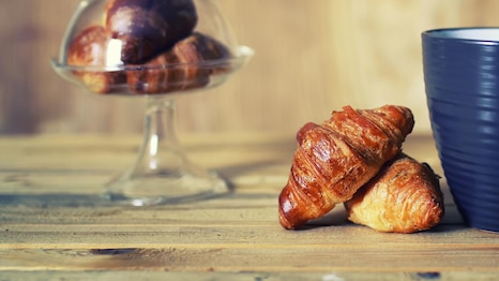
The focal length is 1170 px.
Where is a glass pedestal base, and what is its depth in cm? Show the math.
Position in the image: (163, 166)
Endpoints: (148, 98), (177, 202)
Size in the image = √((177 - 148)² + (202 - 98)²) = 108 px
True size ≈ 7.1 cm
Depth = focal length × true size / size in the image = 1170 × 7.1 / 108 = 76.9 cm
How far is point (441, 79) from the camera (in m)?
0.646
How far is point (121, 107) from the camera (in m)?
1.010
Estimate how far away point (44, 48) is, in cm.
99.4
